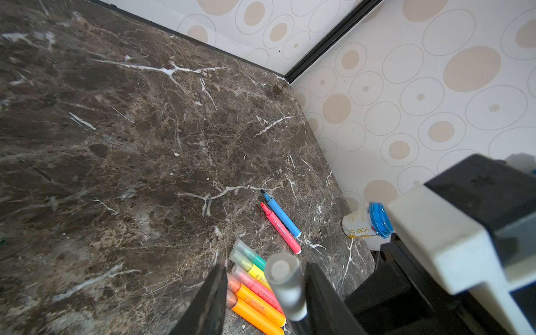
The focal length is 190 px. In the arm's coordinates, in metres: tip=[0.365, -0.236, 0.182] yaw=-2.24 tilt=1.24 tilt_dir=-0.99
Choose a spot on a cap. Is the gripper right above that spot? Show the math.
Cap: at (285, 287)
Going straight down, the gripper lands at: (265, 273)
Error right in the image ~ -0.002 m
Error up in the image ~ -0.007 m
Image right, in the arm's axes = (cos(yaw), sin(yaw)) = (cos(-2.24), sin(-2.24)) = (-0.620, -0.784)
Image up, in the arm's axes = (-sin(yaw), cos(yaw)) = (0.784, -0.620)
Move = error right * image right + error up * image up = -0.002 * (-0.620, -0.784) + (-0.007) * (0.784, -0.620) = (-0.004, 0.006) m
Goal = tip + move = (0.365, -0.236) + (-0.004, 0.006) = (0.361, -0.230) m
Length of the move = sqrt((-0.004)**2 + 0.006**2) = 0.007 m
Lined up (within 0.02 m)? 0.007 < 0.02, so yes
